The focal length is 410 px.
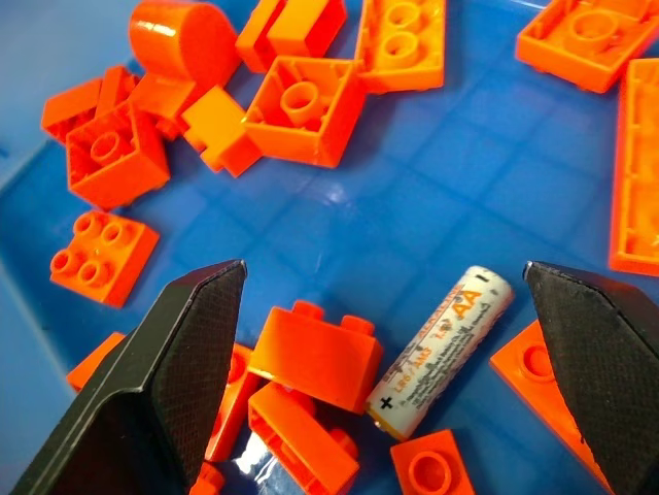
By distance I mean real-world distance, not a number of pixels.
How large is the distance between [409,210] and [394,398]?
0.06m

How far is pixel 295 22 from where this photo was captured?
159mm

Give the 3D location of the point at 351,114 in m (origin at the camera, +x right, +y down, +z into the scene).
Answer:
(0.008, -0.045, 0.142)

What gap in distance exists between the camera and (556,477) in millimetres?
90

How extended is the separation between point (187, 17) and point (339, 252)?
10.5cm

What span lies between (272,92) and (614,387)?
126 mm

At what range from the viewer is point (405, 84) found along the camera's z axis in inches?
5.69

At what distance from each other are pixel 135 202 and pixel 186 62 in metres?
0.06

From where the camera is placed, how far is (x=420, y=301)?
0.12 m

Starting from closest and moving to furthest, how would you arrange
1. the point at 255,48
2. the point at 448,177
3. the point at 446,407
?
the point at 446,407 → the point at 448,177 → the point at 255,48

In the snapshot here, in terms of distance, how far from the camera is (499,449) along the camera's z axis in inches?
3.77

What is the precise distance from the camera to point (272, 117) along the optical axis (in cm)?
14.1

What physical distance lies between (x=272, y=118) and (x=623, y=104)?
0.355 ft

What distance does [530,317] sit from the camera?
108 mm

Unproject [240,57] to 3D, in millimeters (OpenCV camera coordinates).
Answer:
(-38, -81, 175)

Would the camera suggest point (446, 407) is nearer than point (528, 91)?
Yes

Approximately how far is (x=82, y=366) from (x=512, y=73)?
16.4 cm

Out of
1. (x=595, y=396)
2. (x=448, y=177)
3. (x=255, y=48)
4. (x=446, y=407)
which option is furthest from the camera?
(x=255, y=48)

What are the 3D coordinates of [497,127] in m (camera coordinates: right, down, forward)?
(0.055, -0.038, 0.131)

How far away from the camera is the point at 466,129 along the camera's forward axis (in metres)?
0.14

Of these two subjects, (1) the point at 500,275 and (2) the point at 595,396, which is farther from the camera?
(1) the point at 500,275

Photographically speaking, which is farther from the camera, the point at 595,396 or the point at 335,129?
the point at 335,129

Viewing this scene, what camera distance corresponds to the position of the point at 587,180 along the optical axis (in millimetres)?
116
